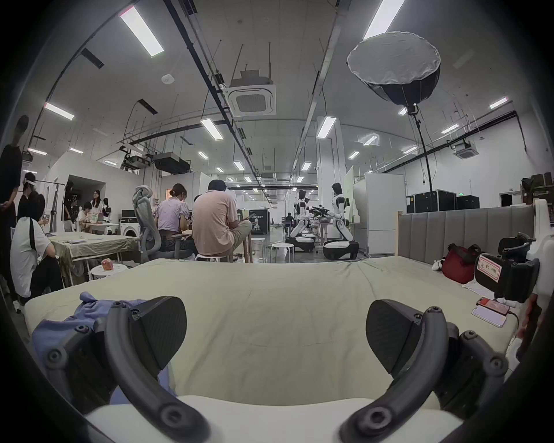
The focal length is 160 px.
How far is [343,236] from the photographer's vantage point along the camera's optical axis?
308.0 cm

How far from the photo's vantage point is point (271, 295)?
59.5 centimetres

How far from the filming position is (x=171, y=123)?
4756 mm

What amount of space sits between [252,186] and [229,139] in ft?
8.300

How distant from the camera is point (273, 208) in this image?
7769mm

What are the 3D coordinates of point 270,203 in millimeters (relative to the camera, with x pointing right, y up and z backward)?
(-330, 893, -7778)

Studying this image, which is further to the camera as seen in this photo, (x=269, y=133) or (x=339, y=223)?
(x=269, y=133)

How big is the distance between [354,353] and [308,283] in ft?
1.536

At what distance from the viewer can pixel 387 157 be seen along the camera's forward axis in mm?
6531

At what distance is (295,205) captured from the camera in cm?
388.7

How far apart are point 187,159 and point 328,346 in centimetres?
808.6

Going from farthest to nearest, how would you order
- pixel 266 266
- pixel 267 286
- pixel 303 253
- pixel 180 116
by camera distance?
1. pixel 180 116
2. pixel 303 253
3. pixel 266 266
4. pixel 267 286

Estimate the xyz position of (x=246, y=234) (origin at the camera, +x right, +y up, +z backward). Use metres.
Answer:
(-0.319, -0.127, -1.694)

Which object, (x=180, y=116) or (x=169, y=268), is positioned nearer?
(x=169, y=268)

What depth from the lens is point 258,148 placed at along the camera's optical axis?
23.999 feet

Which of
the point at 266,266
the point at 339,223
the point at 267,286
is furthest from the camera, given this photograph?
the point at 339,223

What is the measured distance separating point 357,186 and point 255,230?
5.191m

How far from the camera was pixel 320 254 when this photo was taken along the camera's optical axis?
3520mm

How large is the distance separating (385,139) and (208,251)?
828.4 cm

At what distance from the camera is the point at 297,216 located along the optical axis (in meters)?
3.999

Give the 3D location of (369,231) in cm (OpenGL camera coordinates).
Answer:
(185.3, -18.6, -297.0)

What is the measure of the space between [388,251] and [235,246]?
307.6 centimetres

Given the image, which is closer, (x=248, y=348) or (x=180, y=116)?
(x=248, y=348)
